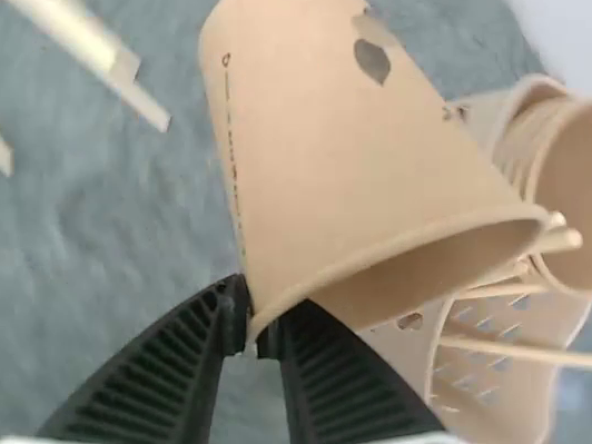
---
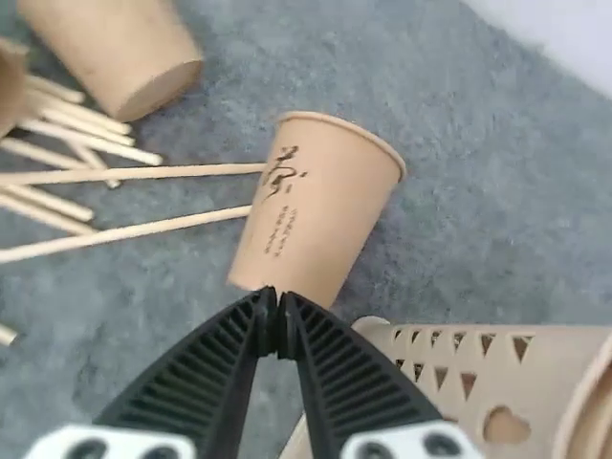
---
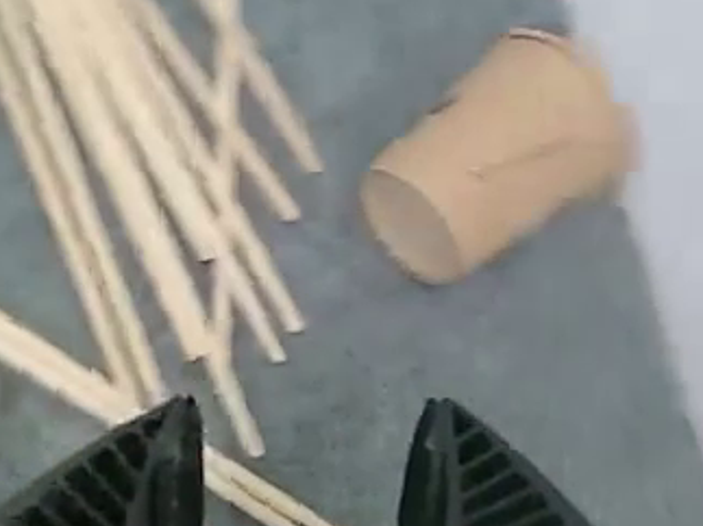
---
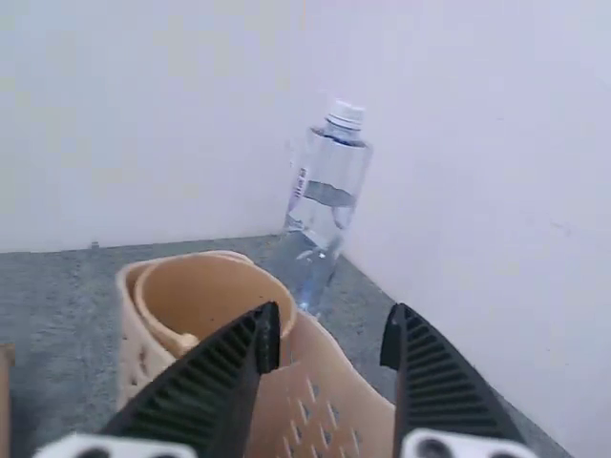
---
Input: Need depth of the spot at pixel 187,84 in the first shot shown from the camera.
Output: 29.7 cm
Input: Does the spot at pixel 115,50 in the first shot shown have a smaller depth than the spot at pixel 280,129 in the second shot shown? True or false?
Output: false
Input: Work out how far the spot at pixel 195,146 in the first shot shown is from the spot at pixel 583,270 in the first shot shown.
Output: 21.3 cm
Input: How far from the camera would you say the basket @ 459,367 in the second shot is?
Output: 15.2 cm
